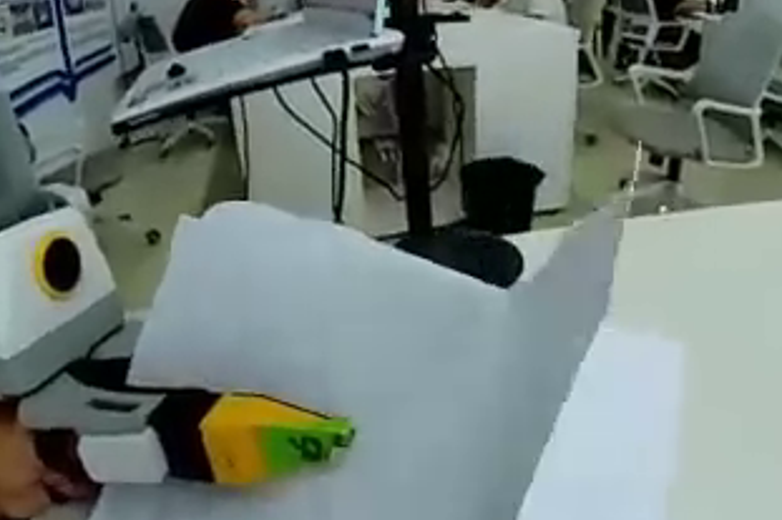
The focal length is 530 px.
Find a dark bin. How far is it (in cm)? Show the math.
Pixel: (499, 184)
Edge pixels: (463, 194), (534, 194)
Size in pixels = 534 - 463 = 71 px
True size ~ 24.7 cm
Depth = focal length * true size / size in pixels = 530 * 24.7 / 71 = 184.4 cm
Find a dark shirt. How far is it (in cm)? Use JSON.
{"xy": [209, 13], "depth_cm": 253.7}
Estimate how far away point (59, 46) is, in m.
2.068
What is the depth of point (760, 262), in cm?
38.5
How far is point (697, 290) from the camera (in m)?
0.354
